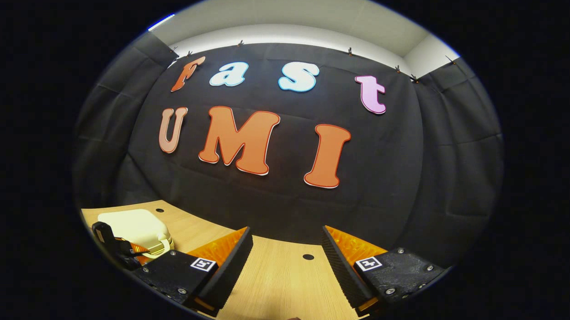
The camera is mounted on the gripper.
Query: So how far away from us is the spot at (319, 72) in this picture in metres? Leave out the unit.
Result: 0.594
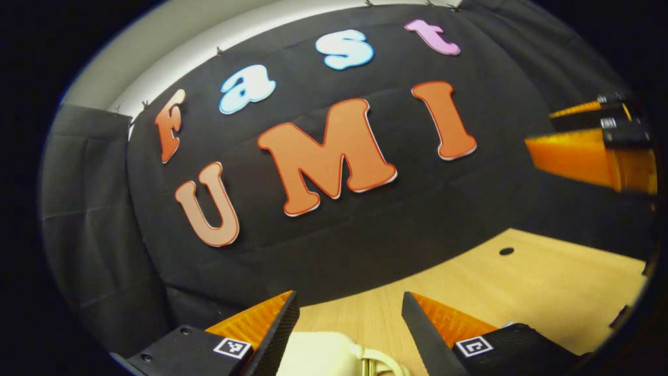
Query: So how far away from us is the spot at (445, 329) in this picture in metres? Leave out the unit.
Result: 0.076
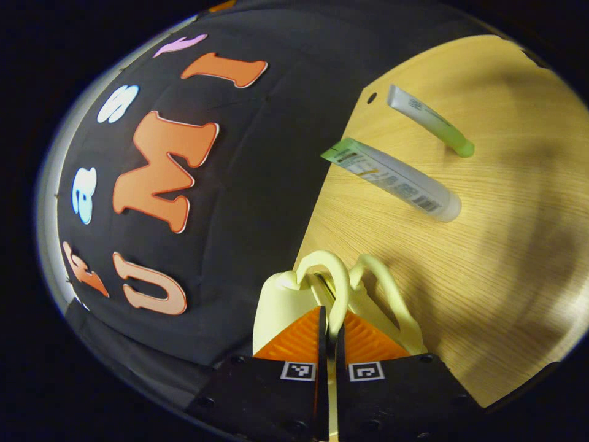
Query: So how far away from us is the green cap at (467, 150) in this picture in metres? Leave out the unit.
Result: 0.140
